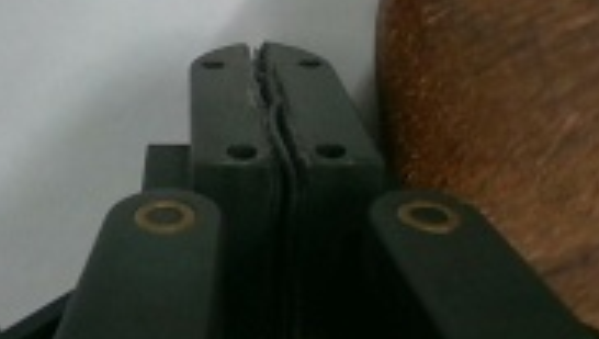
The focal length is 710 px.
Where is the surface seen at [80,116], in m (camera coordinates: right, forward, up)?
(-0.034, 0.108, 0.008)

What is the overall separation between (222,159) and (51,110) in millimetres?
40

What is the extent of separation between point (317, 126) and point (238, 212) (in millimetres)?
15

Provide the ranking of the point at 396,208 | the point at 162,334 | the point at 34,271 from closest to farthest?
the point at 162,334 → the point at 396,208 → the point at 34,271

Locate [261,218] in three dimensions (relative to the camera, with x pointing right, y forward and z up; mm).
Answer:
(-5, 83, -6)

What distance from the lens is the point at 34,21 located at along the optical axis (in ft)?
0.343

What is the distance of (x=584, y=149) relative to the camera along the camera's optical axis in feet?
0.386

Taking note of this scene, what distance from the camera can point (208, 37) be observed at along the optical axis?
0.112 meters

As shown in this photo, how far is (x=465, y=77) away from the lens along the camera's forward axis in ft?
0.365

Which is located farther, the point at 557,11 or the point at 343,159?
the point at 557,11

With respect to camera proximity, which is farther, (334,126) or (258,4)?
(258,4)

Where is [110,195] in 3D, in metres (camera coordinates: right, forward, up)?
(-0.030, 0.110, -0.004)

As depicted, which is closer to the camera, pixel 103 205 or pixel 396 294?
pixel 396 294

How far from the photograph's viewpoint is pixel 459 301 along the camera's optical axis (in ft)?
0.219

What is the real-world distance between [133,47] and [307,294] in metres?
0.049

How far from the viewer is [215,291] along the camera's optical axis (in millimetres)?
66

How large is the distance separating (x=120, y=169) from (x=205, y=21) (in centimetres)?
2.7

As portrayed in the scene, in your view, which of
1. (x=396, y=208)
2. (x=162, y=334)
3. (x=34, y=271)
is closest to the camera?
(x=162, y=334)

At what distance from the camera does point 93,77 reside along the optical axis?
0.353 feet

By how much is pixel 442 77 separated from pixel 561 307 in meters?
0.051

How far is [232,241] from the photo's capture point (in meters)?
0.084

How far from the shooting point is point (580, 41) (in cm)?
11.5
